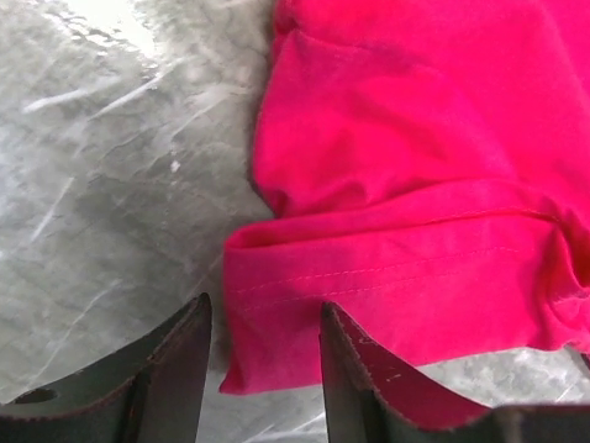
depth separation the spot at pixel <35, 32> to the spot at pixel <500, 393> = 0.107 metres
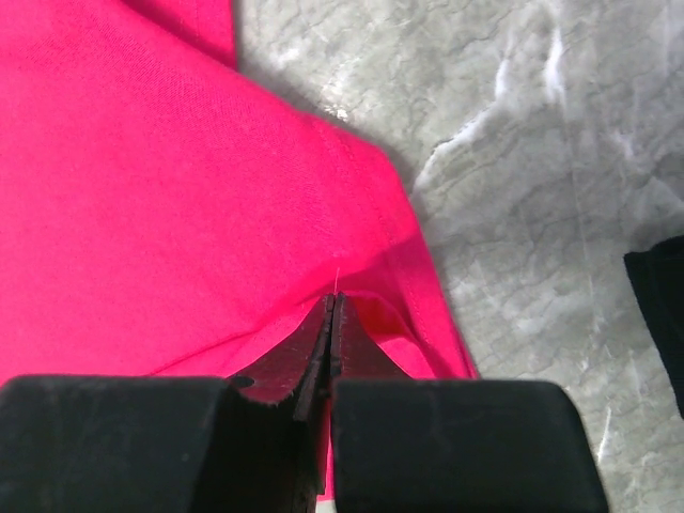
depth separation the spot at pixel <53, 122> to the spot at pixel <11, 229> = 0.033 metres
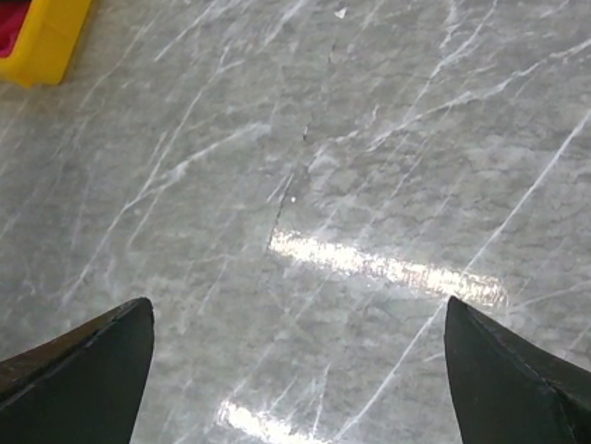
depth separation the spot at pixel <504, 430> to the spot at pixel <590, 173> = 0.226 metres
